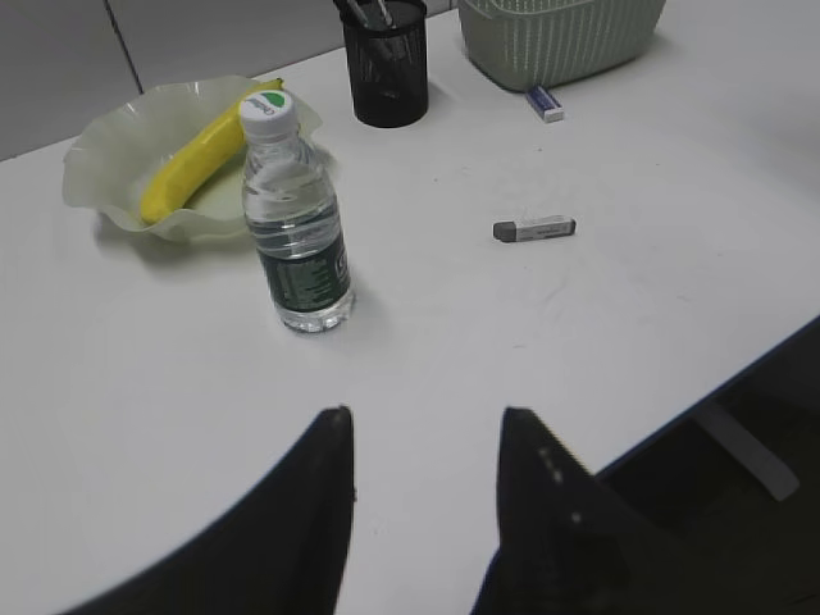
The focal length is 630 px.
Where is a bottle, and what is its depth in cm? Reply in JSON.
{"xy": [288, 197], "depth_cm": 36.9}
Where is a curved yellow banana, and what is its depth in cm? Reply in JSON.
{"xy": [221, 140], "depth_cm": 54.7}
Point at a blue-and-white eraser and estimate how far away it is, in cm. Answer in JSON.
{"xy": [547, 108], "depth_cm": 61.4}
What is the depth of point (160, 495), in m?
0.375
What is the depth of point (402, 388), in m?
0.418
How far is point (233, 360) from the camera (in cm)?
44.0
